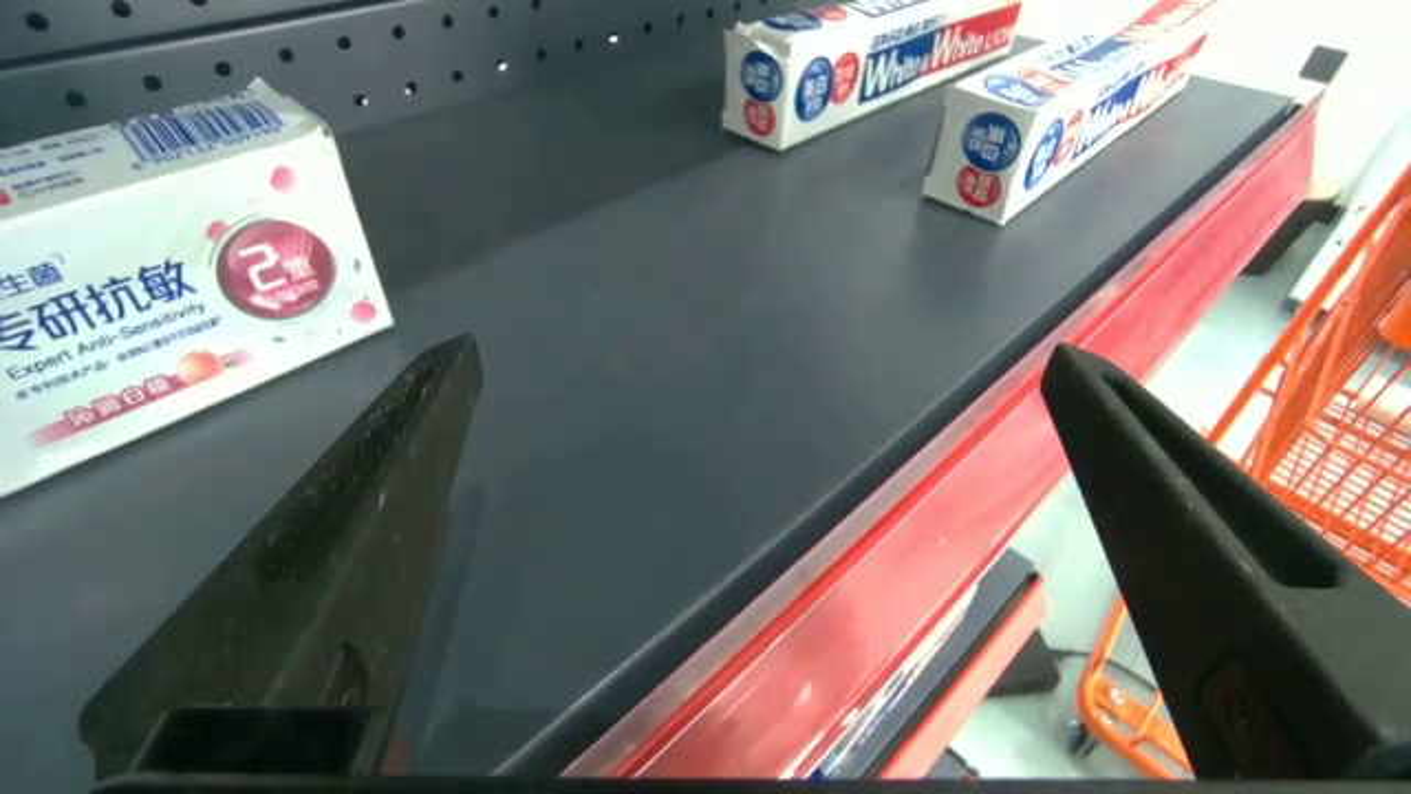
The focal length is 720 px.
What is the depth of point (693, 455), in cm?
19.4
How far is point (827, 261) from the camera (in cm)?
26.5
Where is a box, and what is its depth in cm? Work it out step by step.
Pixel: (188, 274)
Opposite edges: (104, 126), (198, 411)
Apparent size = sqrt((198 - 104)^2 + (411 - 126)^2) = 300 px
Real size ≈ 8.1 cm
Depth = focal length * real size / apparent size = 720 * 8.1 / 300 = 19.4 cm
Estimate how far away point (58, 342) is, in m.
0.175
